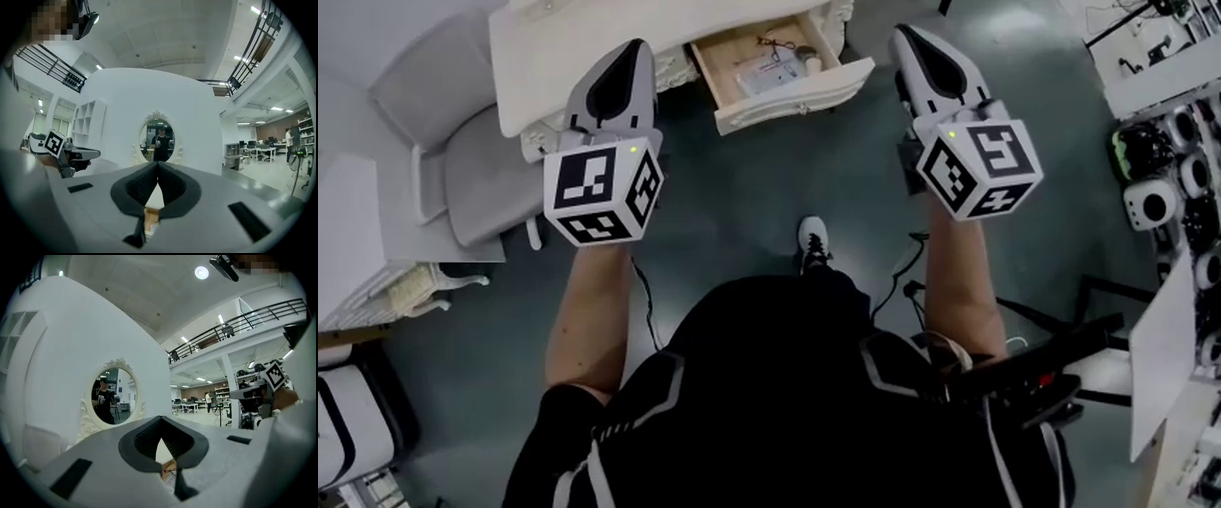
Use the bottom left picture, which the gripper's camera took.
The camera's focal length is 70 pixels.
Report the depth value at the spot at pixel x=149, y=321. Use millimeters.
4023
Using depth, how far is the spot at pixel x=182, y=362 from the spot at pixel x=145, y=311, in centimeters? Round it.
367
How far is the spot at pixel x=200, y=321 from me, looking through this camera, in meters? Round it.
3.39
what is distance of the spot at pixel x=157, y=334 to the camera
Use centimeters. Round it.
492
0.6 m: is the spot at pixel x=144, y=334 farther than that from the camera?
yes
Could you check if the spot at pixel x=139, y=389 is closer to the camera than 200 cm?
yes
